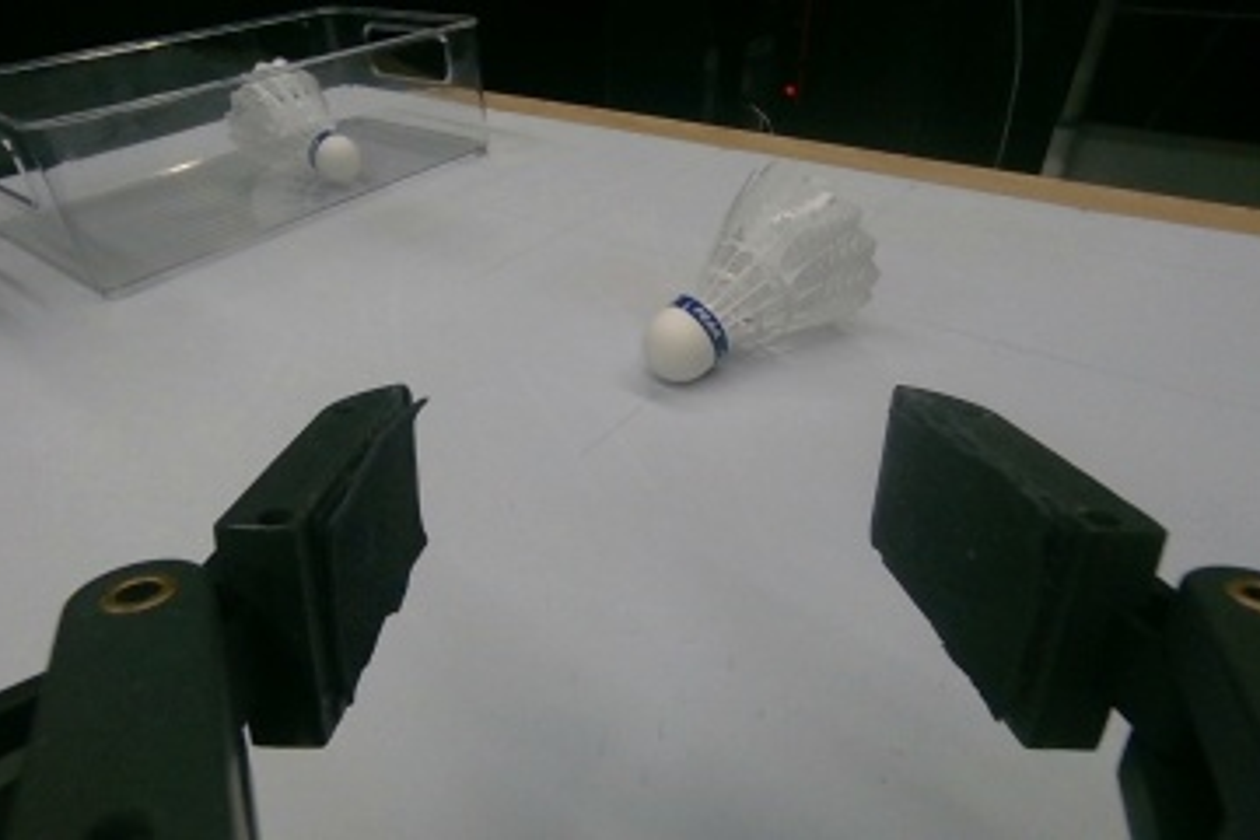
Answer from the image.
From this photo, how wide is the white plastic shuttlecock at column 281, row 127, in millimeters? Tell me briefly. My estimate is 41 mm.
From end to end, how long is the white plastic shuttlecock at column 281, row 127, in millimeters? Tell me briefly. 59 mm.
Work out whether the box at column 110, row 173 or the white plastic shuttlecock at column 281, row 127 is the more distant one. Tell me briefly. The white plastic shuttlecock is more distant.
